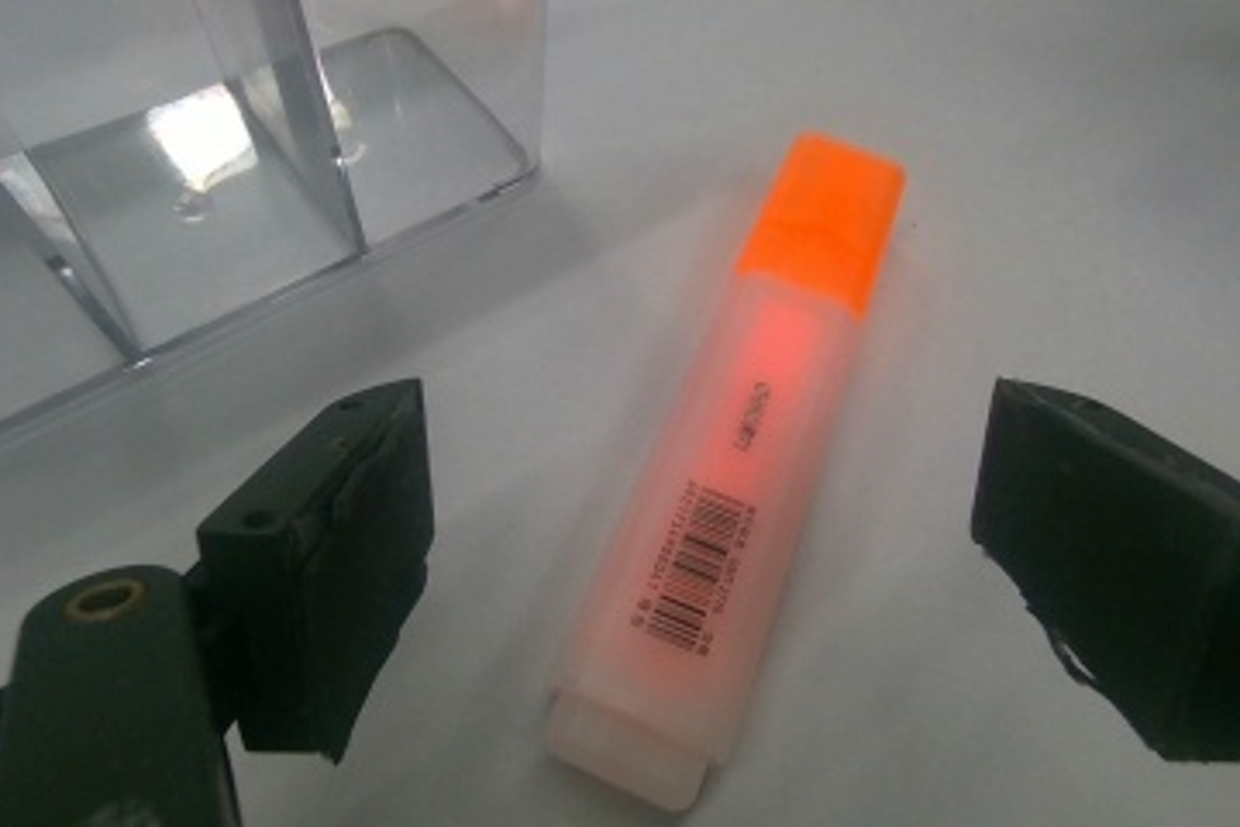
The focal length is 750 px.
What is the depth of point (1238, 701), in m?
0.07
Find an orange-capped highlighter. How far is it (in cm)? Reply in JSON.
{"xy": [666, 646], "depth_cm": 9.7}
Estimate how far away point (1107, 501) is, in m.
0.07
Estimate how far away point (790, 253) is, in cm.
13.1
